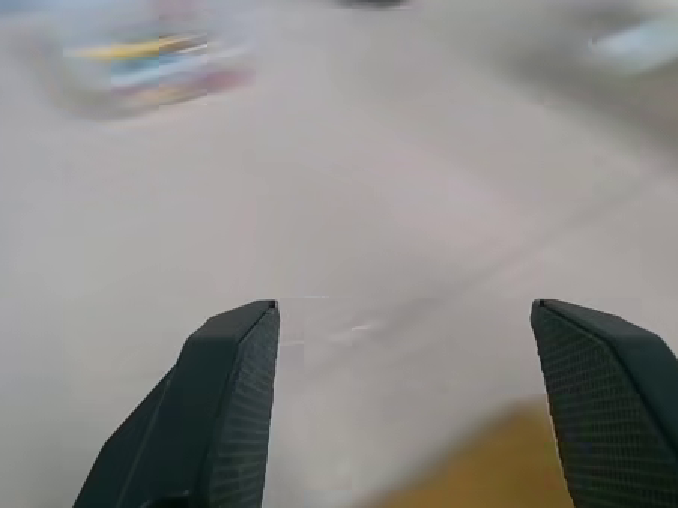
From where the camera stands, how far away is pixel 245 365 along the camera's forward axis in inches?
2.98

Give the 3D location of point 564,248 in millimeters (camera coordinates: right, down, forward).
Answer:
(93, -2, 243)

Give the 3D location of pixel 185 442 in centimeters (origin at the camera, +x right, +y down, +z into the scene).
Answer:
(-1.6, 2.0, 6.3)

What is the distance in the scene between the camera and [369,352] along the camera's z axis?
0.666ft

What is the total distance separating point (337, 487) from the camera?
16.7cm

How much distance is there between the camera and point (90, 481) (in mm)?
64

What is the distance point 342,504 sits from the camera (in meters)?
0.163

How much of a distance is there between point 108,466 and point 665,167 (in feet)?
0.976

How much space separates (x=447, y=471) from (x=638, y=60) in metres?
0.318

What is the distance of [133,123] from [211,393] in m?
0.288

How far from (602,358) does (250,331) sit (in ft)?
0.152

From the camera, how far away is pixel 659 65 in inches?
14.47

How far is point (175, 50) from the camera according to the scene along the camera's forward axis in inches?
14.10

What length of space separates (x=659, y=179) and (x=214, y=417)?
0.277 m

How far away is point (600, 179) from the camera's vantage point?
0.280 metres

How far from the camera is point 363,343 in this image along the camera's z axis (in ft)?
0.676

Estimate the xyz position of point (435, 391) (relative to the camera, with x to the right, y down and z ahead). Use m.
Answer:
(0.031, 0.045, 0.190)
